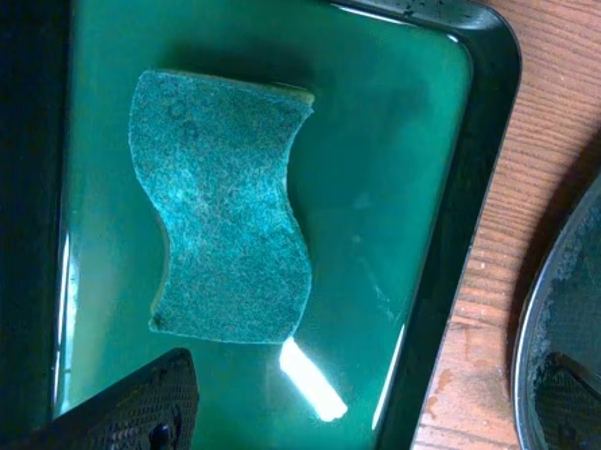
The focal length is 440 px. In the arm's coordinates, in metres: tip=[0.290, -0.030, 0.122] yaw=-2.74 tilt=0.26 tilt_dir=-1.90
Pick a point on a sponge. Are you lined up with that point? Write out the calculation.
Sponge: at (216, 125)
Where the gripper would land: (321, 220)
Error right in the image: about -0.042 m
Error up in the image: about 0.048 m
Image right, in the arm's axes = (cos(yaw), sin(yaw)) = (cos(-2.74), sin(-2.74)) = (-0.920, -0.391)
Image up, in the arm's axes = (-sin(yaw), cos(yaw)) = (0.391, -0.920)
Move = error right * image right + error up * image up = -0.042 * (-0.920, -0.391) + 0.048 * (0.391, -0.920) = (0.057, -0.028) m
Target = tip + move = (0.290, -0.030) + (0.057, -0.028) = (0.347, -0.058) m
Length of the move = sqrt(0.057^2 + (-0.028)^2) = 0.064 m
Lined up (within 0.02 m)? 0.064 >= 0.02, so no
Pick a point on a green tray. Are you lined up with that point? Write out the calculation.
Green tray: at (400, 54)
Where the gripper would land: (321, 220)
Error right in the image: about 0.038 m
Error up in the image: about 0.079 m
Image right, in the arm's axes = (cos(yaw), sin(yaw)) = (cos(-2.74), sin(-2.74)) = (-0.920, -0.391)
Image up, in the arm's axes = (-sin(yaw), cos(yaw)) = (0.391, -0.920)
Move = error right * image right + error up * image up = 0.038 * (-0.920, -0.391) + 0.079 * (0.391, -0.920) = (-0.004, -0.088) m
Target = tip + move = (0.290, -0.030) + (-0.004, -0.088) = (0.286, -0.118) m
Length of the move = sqrt((-0.004)^2 + (-0.088)^2) = 0.088 m
Lined up (within 0.02 m)? 0.088 >= 0.02, so no
